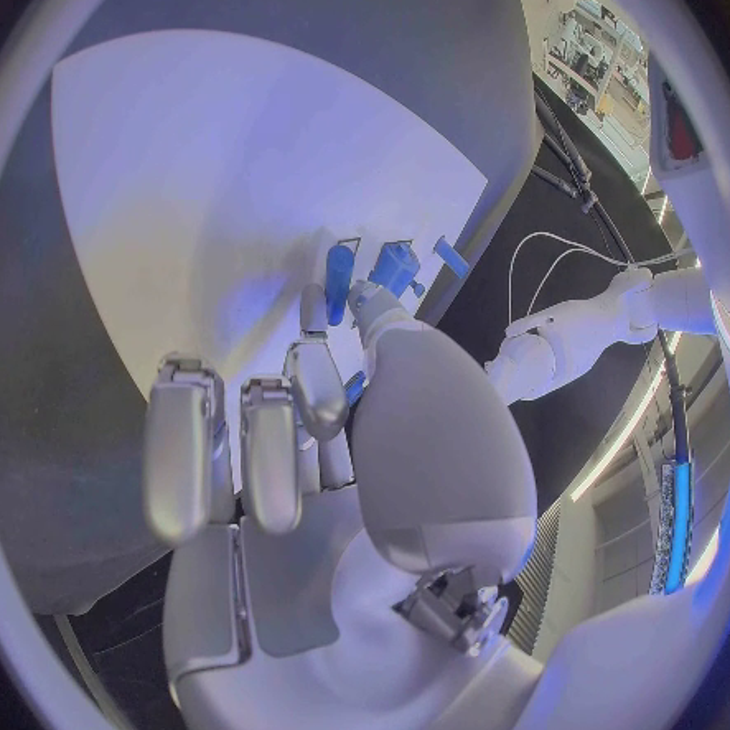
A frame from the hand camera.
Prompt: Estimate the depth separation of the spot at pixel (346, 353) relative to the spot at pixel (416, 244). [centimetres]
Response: 5.4 centimeters

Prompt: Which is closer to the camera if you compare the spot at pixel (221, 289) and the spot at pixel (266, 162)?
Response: the spot at pixel (266, 162)

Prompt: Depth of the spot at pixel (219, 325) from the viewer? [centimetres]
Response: 9.8 centimeters

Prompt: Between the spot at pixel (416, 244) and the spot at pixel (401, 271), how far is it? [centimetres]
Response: 8.5 centimeters

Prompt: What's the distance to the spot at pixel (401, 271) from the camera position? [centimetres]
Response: 13.9 centimeters

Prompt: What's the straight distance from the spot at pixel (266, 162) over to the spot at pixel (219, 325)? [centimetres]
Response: 6.7 centimeters

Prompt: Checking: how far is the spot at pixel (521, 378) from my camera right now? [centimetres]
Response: 30.2 centimeters

